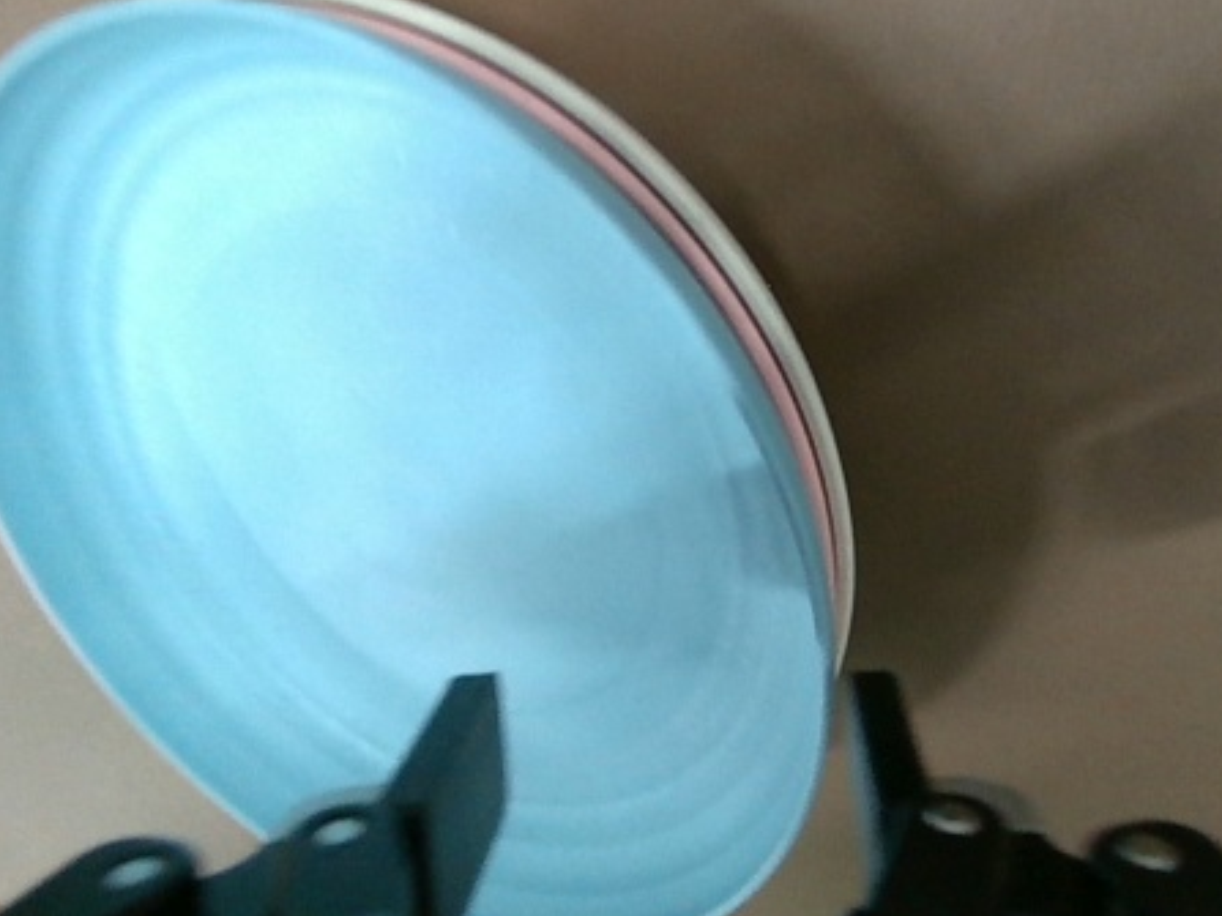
To be in the horizontal centre of the wrist-camera image, the blue plate near (356, 466) would need to be nudged to the right.
In this photo, the way the beige plate near (619, 143) must go, left or right, to reach the blue plate near (356, 466) is left.
Moving the pink plate near (764, 356) over to the blue plate near (356, 466) requires a horizontal shift in the frame to the left.
